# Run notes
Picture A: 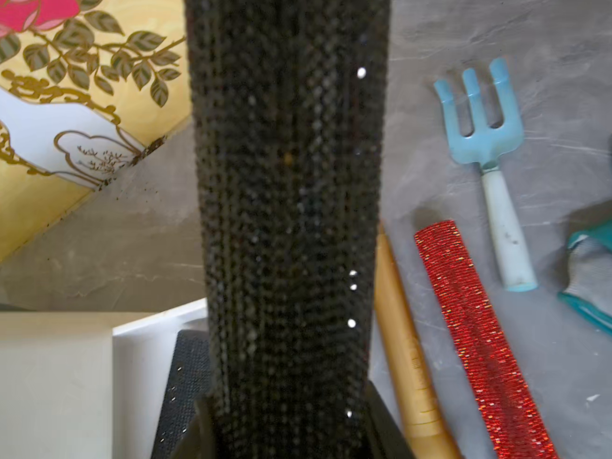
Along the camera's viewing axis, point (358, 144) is two inches out.
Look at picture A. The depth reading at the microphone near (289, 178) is two inches.
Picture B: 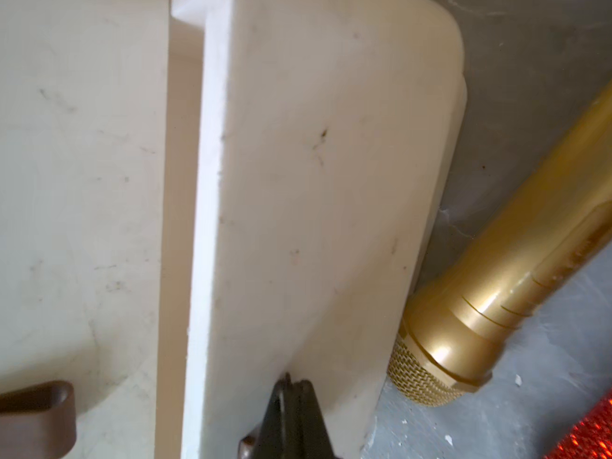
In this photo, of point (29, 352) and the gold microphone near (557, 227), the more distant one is the gold microphone near (557, 227).
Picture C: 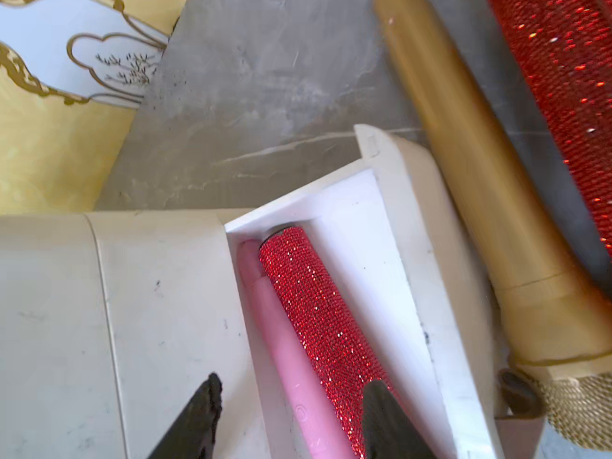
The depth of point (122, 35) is fourteen inches.
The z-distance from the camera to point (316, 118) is ten inches.
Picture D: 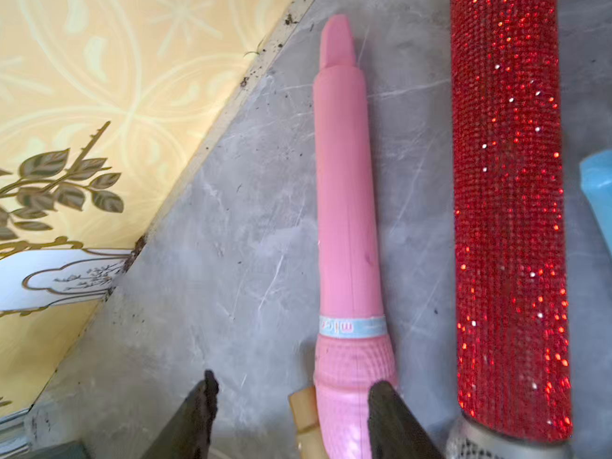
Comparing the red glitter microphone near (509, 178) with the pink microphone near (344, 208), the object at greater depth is the pink microphone.
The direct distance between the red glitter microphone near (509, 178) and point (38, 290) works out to eighteen inches.
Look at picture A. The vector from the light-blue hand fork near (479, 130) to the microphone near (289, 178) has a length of fourteen inches.
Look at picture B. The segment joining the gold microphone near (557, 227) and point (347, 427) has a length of four inches.
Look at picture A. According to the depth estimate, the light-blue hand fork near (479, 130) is thirteen inches from the camera.
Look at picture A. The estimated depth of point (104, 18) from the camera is thirteen inches.
